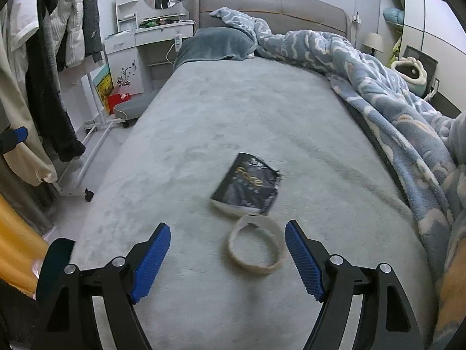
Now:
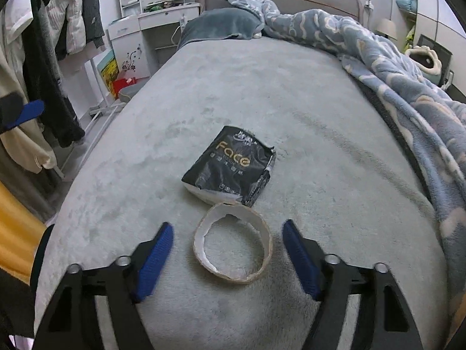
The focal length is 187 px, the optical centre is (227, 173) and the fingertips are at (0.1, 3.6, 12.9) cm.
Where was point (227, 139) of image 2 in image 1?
[243, 165]
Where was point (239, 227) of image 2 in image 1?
[258, 232]
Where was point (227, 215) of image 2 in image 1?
[249, 224]
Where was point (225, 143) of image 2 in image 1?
[242, 168]
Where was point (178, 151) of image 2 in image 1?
[199, 172]
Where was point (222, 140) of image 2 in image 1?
[239, 166]
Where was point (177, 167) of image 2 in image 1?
[201, 186]
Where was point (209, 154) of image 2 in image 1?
[230, 177]
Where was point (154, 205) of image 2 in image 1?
[186, 218]
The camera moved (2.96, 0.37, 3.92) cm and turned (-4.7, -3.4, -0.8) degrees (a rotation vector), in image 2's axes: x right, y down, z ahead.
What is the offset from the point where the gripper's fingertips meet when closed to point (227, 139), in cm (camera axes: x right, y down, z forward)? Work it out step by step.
Match in image 1: (243, 165)
Lens distortion: small
With the camera's turn undone = (243, 165) rotated by (4.7, 3.4, 0.8) degrees = (255, 150)
Shift in x = 255 - 227 = 28 px
Pixels from centre = 255 - 227 = 28 px
Depth = (focal length * move right - pixels from centre * move ahead) / shift = (187 * 2.96 - 28 * 3.92) / 28 = (553.52 - 109.76) / 28 = 443.76 / 28 = 15.8 cm
Right of the camera = (x - centre x) * depth / focal length = (227 - 227) * 15.8 / 187 = 0.0 cm
Down from the camera = (y - centre y) * depth / focal length = (139 - 173) * 15.8 / 187 = -2.9 cm
From the fingertips = (right, down, depth) - fingertips = (0.0, -2.9, 15.8) - (0.1, 3.6, 12.9) = (-0.1, -6.5, 2.9) cm
Between the fingers? no
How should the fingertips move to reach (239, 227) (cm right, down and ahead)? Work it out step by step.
Match in image 1: (258, 232)
Lens distortion: small
With the camera's turn undone = (258, 232) rotated by (4.7, 3.4, 0.8) degrees = (268, 217)
Shift in x = 268 - 239 = 29 px
Pixels from centre = 268 - 227 = 41 px
Depth = (focal length * move right - pixels from centre * move ahead) / shift = (187 * 2.96 - 41 * 3.92) / 29 = (553.52 - 160.72) / 29 = 392.8 / 29 = 13.5 cm
Right of the camera = (x - centre x) * depth / focal length = (239 - 227) * 13.5 / 187 = 0.9 cm
Down from the camera = (y - centre y) * depth / focal length = (227 - 173) * 13.5 / 187 = 3.9 cm
From the fingertips = (right, down, depth) - fingertips = (0.9, 3.9, 13.5) - (0.1, 3.6, 12.9) = (0.8, 0.3, 0.6) cm
Between the fingers? maybe
